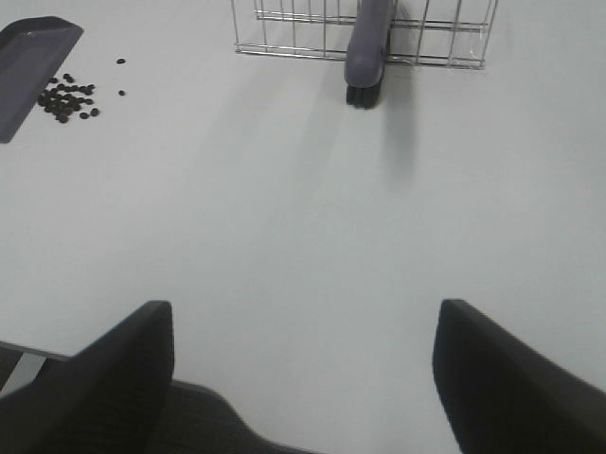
(1) The point at (x=540, y=117) to the beans at (x=68, y=98), how far? No need to be exact. Spell it out.
Solution: Fifty-two centimetres
(2) Along the viewing direction, how far away is the beans at (x=68, y=98)? No need to be exact. Spell it out.
Solution: Fifty-five centimetres
(3) I'd like the distance from the camera to the point at (x=168, y=243). No need to be exact. Spell it out.
Solution: Forty-two centimetres
(4) Estimate, in the real 3D scene, the distance from the point at (x=108, y=426) to the dustpan at (x=29, y=66). No need to be exact. Spell it out.
Solution: Sixty-three centimetres
(5) Quick one: the point at (x=409, y=130) nearer the lens than the dustpan at (x=29, y=66)? Return a boolean.
Solution: True
(6) How far away from the viewer does the point at (x=379, y=244) sit? No need to be exact. Spell it out.
Solution: Forty-one centimetres
(7) How far into the scene is the point at (x=540, y=117), counting from the camera? No need to be exact. Spell it out.
Solution: Forty-nine centimetres
(8) distance camera the point at (x=80, y=148)
No need to be exact. Spell it out.
Solution: Fifty centimetres
